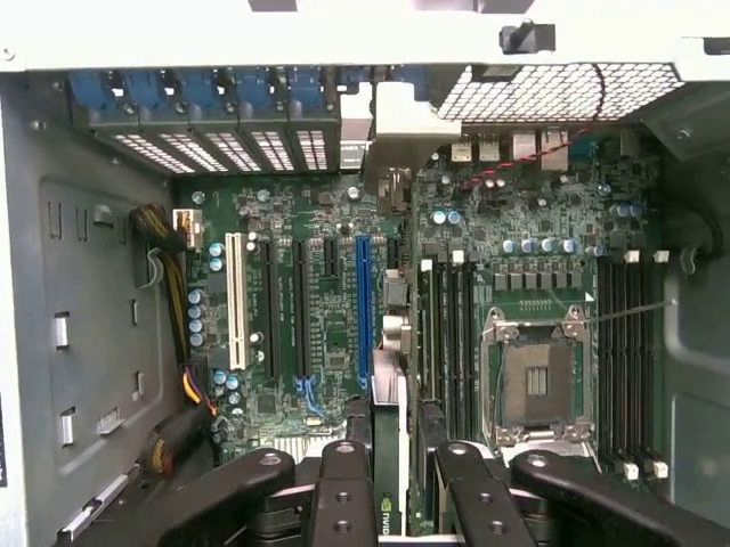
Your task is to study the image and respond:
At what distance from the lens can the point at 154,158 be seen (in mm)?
236

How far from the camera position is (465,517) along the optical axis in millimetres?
78

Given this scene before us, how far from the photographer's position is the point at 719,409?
0.27 metres

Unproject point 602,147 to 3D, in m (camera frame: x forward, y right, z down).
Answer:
(0.298, 0.160, -0.088)

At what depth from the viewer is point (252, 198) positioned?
0.953 feet

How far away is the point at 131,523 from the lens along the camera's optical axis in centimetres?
7.8

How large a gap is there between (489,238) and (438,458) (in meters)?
0.21

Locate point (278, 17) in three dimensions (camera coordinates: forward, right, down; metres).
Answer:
(0.142, -0.027, -0.084)

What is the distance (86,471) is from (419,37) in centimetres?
21.3

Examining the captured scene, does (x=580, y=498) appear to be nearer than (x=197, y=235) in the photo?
Yes

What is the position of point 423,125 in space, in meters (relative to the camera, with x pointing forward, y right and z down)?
(0.123, 0.016, -0.042)

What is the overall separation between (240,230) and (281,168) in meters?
0.05

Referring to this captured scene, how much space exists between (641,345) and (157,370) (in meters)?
0.32

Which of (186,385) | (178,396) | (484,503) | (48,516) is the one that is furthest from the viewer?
(178,396)

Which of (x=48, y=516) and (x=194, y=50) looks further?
(x=48, y=516)

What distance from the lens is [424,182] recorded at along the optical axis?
0.972 feet

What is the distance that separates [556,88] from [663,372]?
220 millimetres

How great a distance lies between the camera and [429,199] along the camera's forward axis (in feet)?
0.97

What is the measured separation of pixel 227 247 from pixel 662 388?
0.31 metres

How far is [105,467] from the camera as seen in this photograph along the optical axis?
201 mm

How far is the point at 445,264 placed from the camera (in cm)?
28.7

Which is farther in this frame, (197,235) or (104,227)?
(197,235)

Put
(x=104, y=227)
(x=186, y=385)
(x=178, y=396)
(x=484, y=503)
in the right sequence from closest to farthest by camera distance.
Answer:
(x=484, y=503), (x=104, y=227), (x=186, y=385), (x=178, y=396)
